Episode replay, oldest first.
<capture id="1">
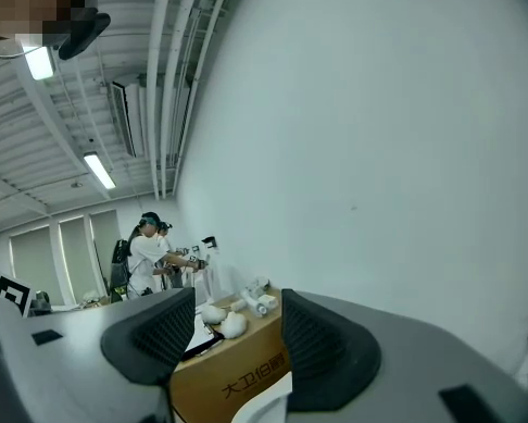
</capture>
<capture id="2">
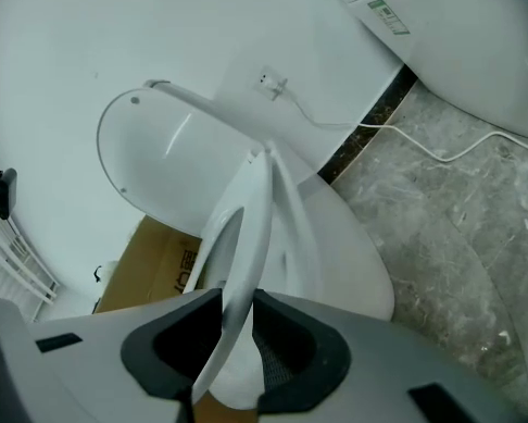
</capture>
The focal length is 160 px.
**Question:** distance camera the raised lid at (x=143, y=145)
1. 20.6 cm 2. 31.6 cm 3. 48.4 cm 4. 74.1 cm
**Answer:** 2

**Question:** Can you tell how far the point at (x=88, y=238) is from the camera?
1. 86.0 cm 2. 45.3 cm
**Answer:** 1

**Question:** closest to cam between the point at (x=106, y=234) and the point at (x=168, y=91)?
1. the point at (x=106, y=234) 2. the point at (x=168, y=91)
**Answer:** 2

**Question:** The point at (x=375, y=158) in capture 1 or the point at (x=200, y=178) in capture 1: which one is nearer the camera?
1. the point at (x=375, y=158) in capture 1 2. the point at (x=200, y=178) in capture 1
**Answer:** 1

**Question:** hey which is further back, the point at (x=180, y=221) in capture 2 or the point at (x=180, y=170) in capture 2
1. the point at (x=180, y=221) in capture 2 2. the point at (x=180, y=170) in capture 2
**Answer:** 1

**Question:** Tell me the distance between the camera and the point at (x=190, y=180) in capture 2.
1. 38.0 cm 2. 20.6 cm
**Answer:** 1

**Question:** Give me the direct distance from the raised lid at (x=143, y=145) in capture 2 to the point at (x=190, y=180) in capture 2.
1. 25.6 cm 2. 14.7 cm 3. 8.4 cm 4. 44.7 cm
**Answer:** 2

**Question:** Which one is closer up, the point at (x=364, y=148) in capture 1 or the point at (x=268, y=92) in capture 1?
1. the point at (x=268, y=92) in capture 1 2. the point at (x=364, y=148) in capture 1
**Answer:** 2

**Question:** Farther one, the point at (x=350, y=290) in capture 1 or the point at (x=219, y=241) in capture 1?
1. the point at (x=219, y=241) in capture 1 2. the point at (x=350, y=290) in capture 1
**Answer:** 1

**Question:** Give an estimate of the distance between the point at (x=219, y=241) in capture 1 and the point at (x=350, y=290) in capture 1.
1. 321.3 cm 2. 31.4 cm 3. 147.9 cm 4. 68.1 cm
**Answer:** 3

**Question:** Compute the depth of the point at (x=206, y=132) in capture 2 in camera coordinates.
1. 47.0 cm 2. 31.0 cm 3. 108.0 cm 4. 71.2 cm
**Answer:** 2

